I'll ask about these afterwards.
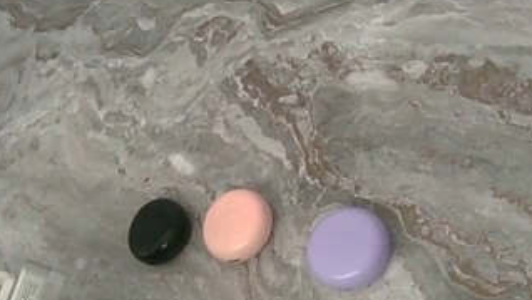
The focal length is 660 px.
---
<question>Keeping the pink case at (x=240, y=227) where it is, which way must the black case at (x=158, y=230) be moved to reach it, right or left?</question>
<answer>right</answer>
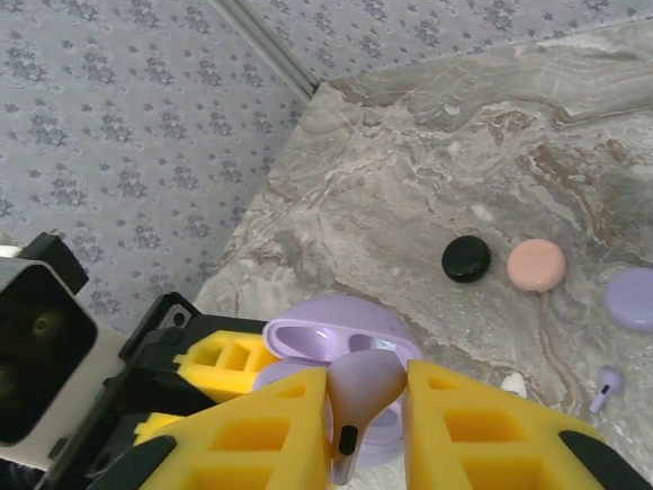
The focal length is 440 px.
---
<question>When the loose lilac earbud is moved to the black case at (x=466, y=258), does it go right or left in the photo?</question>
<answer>left</answer>
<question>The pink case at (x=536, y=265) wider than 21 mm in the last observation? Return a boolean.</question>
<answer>true</answer>
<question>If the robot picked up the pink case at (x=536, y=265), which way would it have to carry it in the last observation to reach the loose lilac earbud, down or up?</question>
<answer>down</answer>
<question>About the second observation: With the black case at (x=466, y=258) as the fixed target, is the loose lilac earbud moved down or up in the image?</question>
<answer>up</answer>
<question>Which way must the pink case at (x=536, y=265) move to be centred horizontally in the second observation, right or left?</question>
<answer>left</answer>
